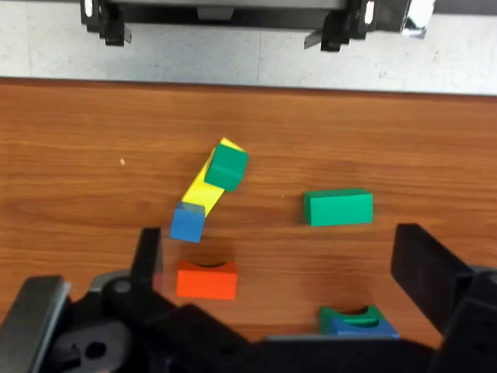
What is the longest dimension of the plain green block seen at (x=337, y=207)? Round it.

0.06 m

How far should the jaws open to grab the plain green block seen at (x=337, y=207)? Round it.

0.03 m

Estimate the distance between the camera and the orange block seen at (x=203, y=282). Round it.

0.42 m

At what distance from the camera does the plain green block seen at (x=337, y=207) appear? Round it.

0.41 m

